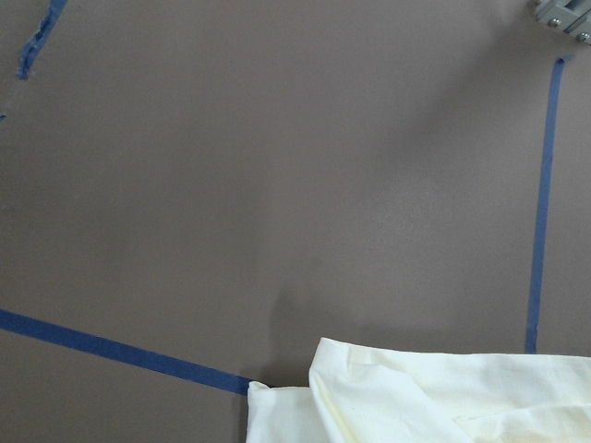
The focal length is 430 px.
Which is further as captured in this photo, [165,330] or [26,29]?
[26,29]

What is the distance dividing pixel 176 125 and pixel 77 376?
168 mm

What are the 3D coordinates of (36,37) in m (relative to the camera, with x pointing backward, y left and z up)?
(-0.286, 0.174, 0.125)

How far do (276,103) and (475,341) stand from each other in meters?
0.225

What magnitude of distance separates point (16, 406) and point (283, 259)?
0.564ft

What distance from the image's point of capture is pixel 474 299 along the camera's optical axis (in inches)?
12.42

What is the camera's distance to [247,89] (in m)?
0.314

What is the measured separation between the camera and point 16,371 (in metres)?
0.237

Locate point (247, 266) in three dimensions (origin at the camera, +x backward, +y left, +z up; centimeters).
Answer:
(-28.2, 3.2, -2.8)

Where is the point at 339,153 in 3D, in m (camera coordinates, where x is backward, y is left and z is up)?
(-0.319, -0.032, 0.052)

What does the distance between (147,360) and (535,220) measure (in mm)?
308

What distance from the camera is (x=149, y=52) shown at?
0.303 metres

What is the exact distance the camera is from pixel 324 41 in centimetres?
34.1

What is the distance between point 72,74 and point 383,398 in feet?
0.946

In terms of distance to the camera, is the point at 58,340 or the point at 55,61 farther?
the point at 55,61

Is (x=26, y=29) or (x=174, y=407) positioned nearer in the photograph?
(x=174, y=407)

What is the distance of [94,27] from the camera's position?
29.8 centimetres

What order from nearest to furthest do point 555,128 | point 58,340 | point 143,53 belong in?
point 58,340 < point 143,53 < point 555,128

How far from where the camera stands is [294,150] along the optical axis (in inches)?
12.23

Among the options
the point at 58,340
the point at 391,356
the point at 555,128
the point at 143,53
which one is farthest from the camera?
the point at 555,128

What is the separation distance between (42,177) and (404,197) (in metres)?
0.245

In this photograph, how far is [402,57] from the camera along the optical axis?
1.166 ft

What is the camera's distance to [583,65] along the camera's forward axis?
40.5cm
